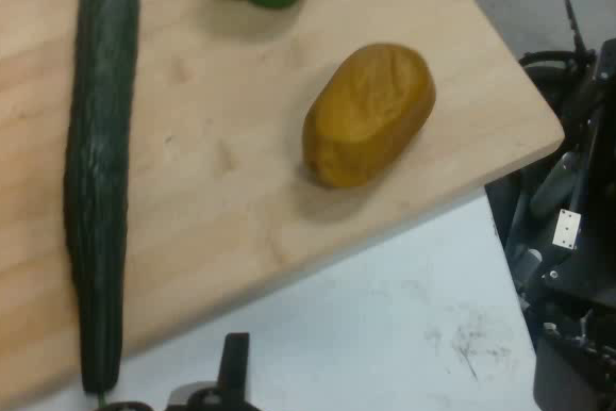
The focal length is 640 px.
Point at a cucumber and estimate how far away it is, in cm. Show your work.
Location: (96, 170)
Opposite edges: (63, 184), (127, 188)
Size in the image = sqrt((127 - 63)^2 + (188 - 184)^2) = 64 px
Physical size: about 3.5 cm
Depth = focal length * physical size / size in the image = 640 * 3.5 / 64 = 35.0 cm
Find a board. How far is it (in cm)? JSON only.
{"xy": [229, 215], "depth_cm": 38.2}
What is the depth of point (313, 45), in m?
0.421
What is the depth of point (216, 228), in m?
0.379
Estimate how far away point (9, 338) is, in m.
0.359
